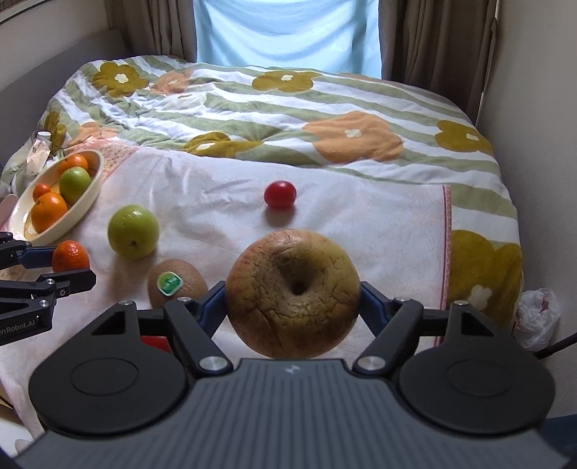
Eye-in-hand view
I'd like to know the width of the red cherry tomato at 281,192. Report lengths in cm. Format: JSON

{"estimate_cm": 3}

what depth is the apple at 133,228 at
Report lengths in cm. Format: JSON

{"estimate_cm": 21}

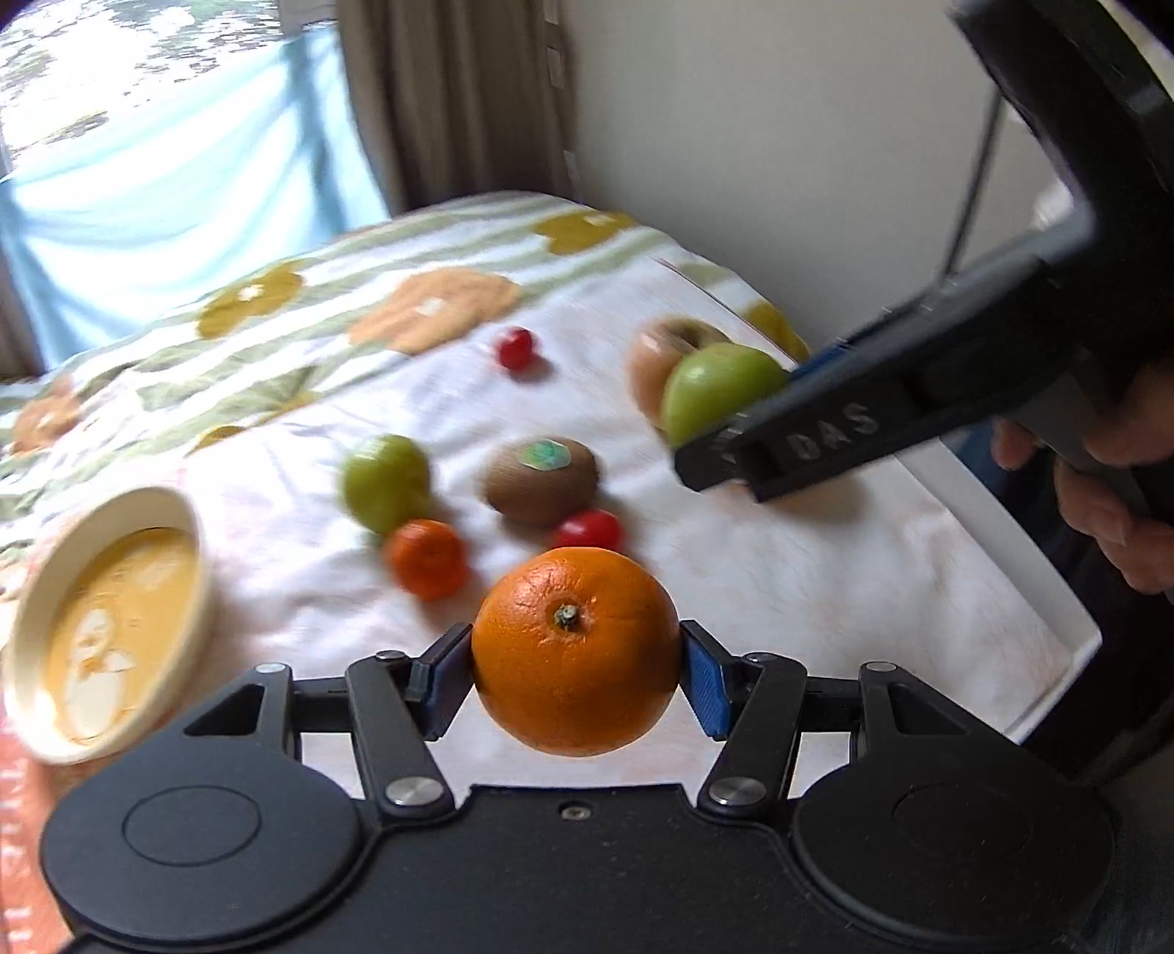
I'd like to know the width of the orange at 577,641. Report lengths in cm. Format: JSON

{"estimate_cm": 5}

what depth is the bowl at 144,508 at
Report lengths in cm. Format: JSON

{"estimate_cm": 29}

